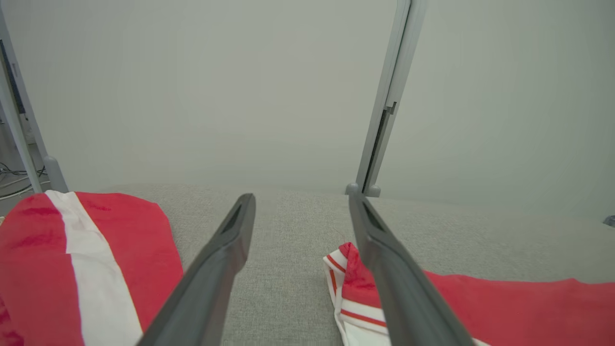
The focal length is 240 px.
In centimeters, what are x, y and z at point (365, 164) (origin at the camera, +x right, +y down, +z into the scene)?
(17.8, -6.4, 73.6)

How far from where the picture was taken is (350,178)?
75.7 cm

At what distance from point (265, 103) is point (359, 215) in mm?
616

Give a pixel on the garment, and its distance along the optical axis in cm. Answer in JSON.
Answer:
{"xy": [504, 308], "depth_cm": 22.4}

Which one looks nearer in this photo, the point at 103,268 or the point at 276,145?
the point at 103,268

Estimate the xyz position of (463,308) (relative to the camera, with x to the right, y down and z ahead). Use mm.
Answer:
(148, 119, 220)

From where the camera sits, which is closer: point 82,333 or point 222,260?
point 222,260

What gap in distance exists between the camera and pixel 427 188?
0.776m

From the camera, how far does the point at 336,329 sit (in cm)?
19.7

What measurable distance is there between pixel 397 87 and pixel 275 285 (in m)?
0.609

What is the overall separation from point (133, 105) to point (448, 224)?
80.6 cm

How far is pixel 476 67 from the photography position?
0.613 metres

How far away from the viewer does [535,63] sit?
606mm

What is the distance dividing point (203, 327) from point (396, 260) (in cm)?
5.6

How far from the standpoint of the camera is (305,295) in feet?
0.734

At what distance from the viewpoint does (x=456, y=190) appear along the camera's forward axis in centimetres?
78.3

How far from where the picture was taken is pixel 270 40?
57.6cm

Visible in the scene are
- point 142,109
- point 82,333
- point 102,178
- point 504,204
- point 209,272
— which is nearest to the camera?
point 209,272
